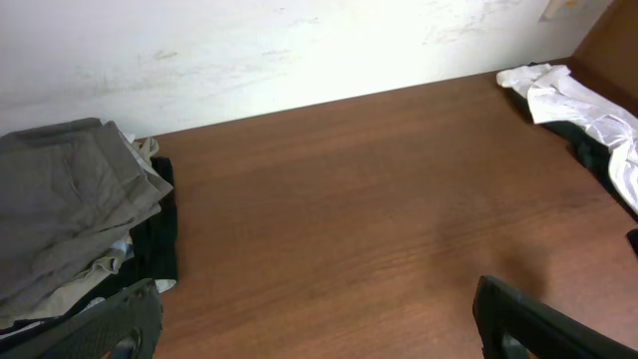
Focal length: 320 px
distance from the point at <174, 270> to the white wall located at <298, 50> - 458 millimetres
which nearer the white wall located at <298, 50> vs the point at <211, 328> - the point at <211, 328>
the point at <91, 191> depth value - 490 millimetres
the point at <563, 129> distance from lens - 728 millimetres
